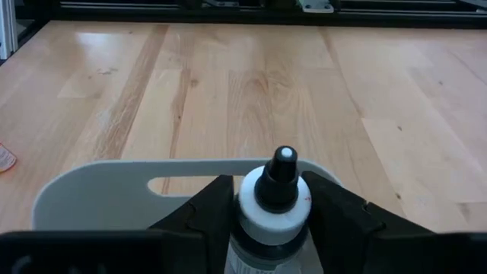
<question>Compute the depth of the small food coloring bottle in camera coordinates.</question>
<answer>Depth: 8.4 cm.</answer>
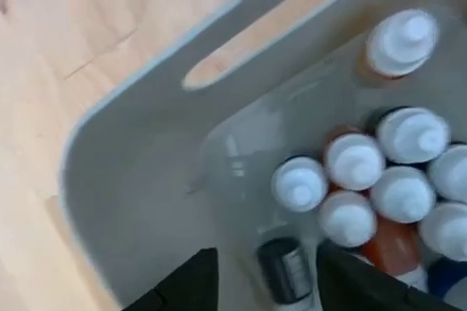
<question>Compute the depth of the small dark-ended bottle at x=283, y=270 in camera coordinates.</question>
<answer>Depth: 13.4 cm.</answer>
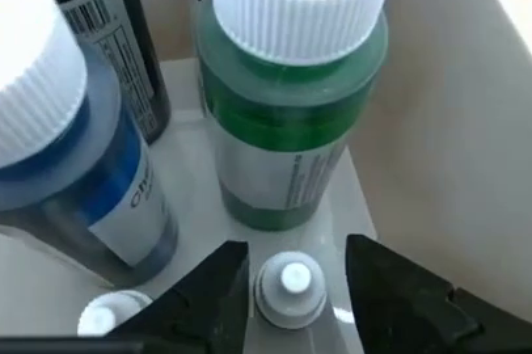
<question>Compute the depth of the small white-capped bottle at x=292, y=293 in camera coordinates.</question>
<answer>Depth: 10.8 cm.</answer>
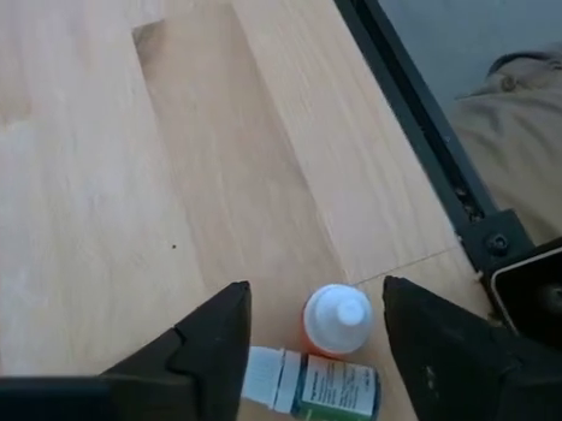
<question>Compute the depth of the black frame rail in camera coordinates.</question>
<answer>Depth: 15.3 cm.</answer>
